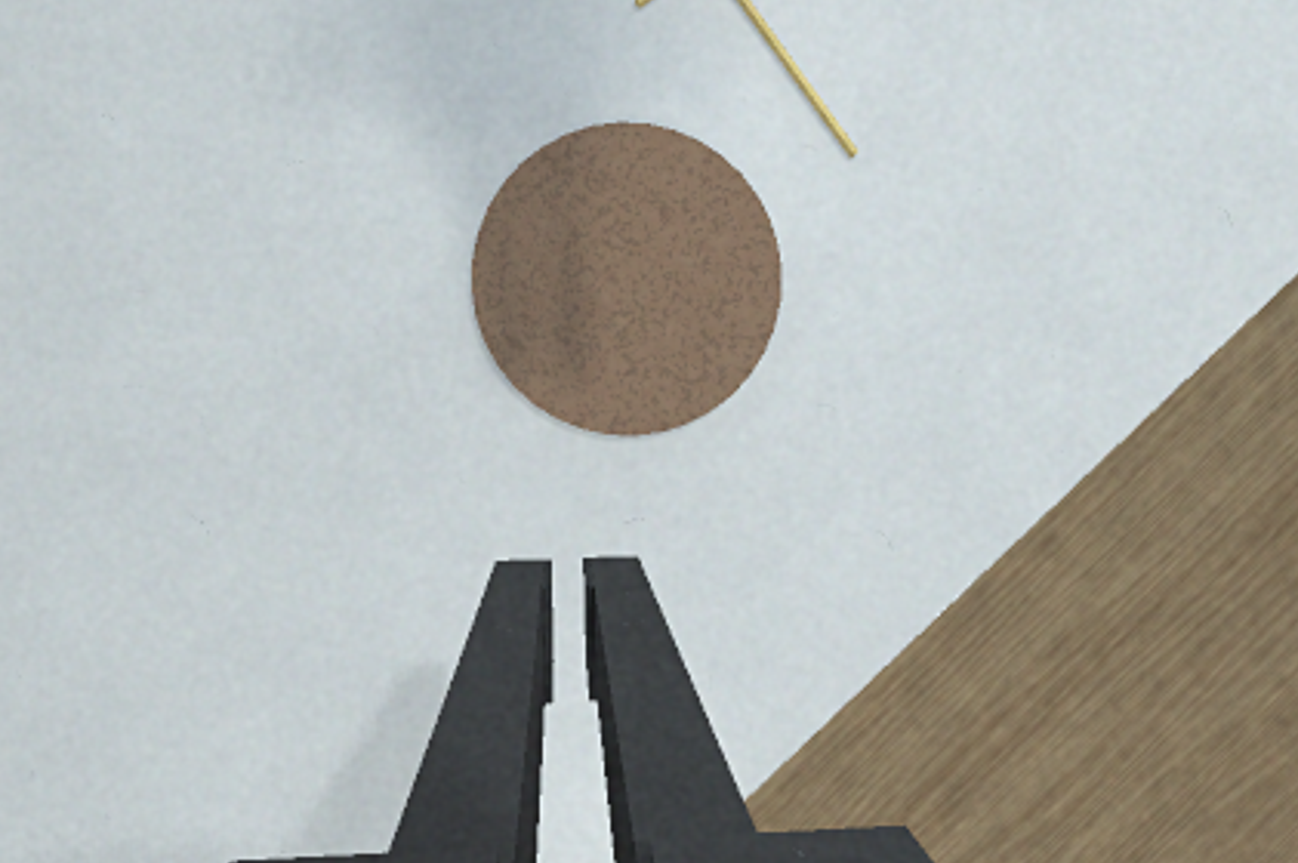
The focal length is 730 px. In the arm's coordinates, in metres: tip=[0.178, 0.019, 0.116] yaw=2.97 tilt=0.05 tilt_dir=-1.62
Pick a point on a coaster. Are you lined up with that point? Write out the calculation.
Coaster: at (627, 278)
Going straight down, the gripper lands at: (568, 534)
Error right in the picture ≈ 0.022 m
Error up in the picture ≈ 0.085 m
Picture right, in the arm's axes = (cos(yaw), sin(yaw)) = (cos(2.97), sin(2.97)) = (-0.985, 0.171)
Picture up, in the arm's axes = (-sin(yaw), cos(yaw)) = (-0.171, -0.985)
Move = error right × picture right + error up × picture up = 0.022 × (-0.985, 0.171) + 0.085 × (-0.171, -0.985) = (-0.036, -0.080) m
Target = tip + move = (0.178, 0.019) + (-0.036, -0.080) = (0.142, -0.061) m
Distance to move = √((-0.036)² + (-0.080)²) = 0.088 m
Lined up (within 0.02 m)? 0.088 ≥ 0.02, so no
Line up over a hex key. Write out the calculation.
Hex key: at (763, 29)
Going straight down, the gripper lands at: (568, 534)
Error right in the picture ≈ 0.068 m
Error up in the picture ≈ 0.167 m
Picture right, in the arm's axes = (cos(yaw), sin(yaw)) = (cos(2.97), sin(2.97)) = (-0.985, 0.171)
Picture up, in the arm's axes = (-sin(yaw), cos(yaw)) = (-0.171, -0.985)
Move = error right × picture right + error up × picture up = 0.068 × (-0.985, 0.171) + 0.167 × (-0.171, -0.985) = (-0.096, -0.153) m
Target = tip + move = (0.178, 0.019) + (-0.096, -0.153) = (0.082, -0.134) m
Distance to move = √((-0.096)² + (-0.153)²) = 0.181 m
Lined up before moving (within 0.02 m)? 0.181 ≥ 0.02, so no
